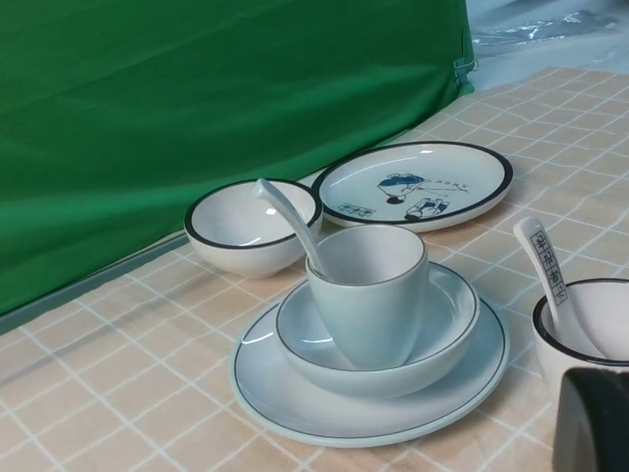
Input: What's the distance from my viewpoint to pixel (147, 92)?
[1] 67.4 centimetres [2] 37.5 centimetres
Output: [1]
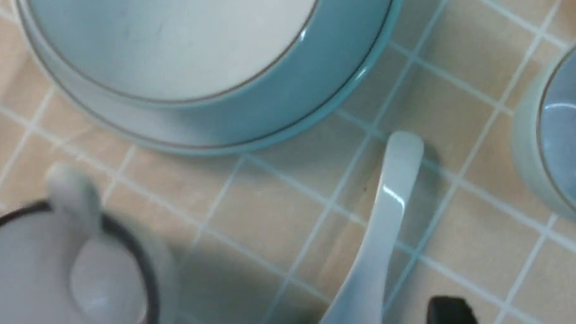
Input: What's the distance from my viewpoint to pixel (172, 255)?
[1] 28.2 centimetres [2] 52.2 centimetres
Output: [1]
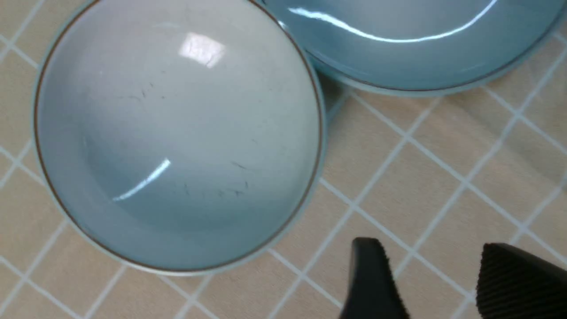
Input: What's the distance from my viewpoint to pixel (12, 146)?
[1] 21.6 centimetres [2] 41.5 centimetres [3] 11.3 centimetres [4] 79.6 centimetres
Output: [1]
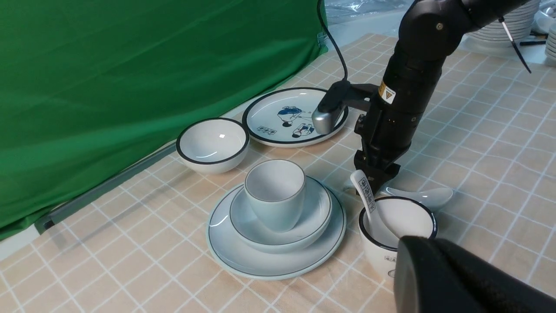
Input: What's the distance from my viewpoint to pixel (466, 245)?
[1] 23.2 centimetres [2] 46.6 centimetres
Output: [2]
